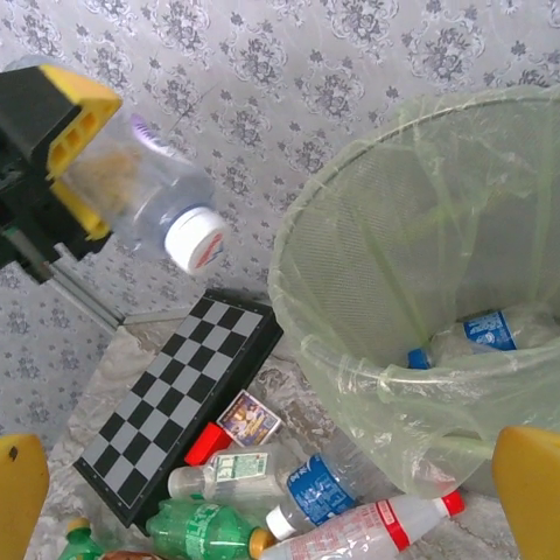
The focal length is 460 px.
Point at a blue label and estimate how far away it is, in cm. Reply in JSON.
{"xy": [314, 487], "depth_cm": 46.4}
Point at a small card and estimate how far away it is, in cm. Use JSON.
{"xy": [249, 422], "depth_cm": 61.3}
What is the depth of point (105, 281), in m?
0.925
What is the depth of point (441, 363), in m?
0.504
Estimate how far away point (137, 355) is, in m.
0.872
